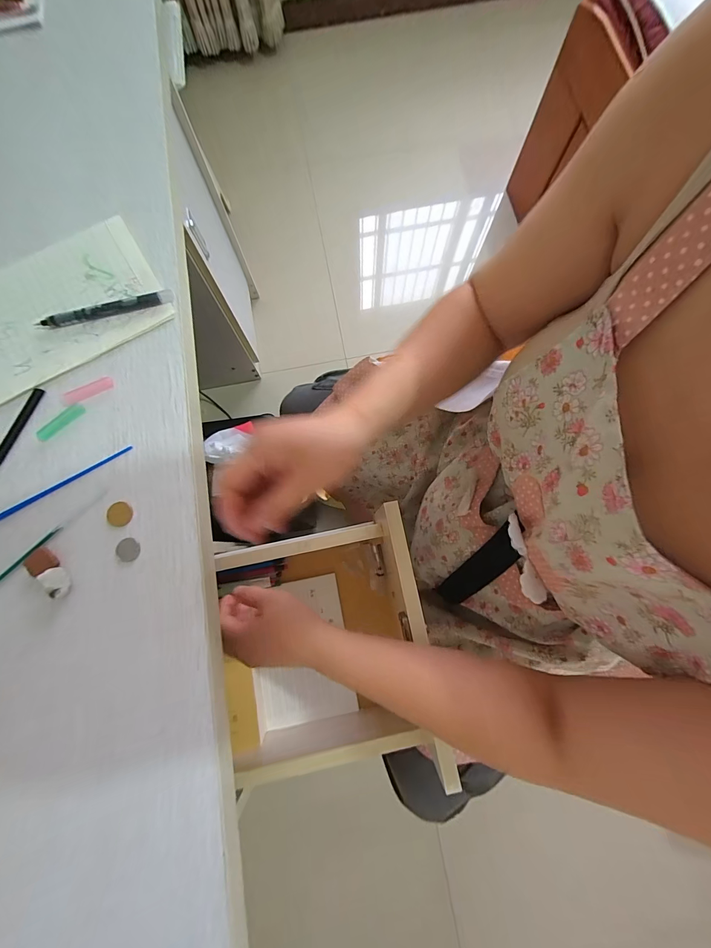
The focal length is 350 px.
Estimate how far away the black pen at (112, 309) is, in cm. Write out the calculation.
Edges: (39, 325), (171, 295)
True size across the line of sight ≈ 12.4 cm
Size in the image = √((171 − 39)² + (325 − 295)²) = 135 px
Depth = focal length × true size / size in the image = 350 × 12.4 / 135 = 32.1 cm
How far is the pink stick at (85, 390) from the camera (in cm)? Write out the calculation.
Edges: (62, 402), (113, 381)
True size across the line of sight ≈ 4.8 cm
Size in the image = √((113 − 62)² + (402 − 381)²) = 55 px
Depth = focal length × true size / size in the image = 350 × 4.8 / 55 = 30.5 cm
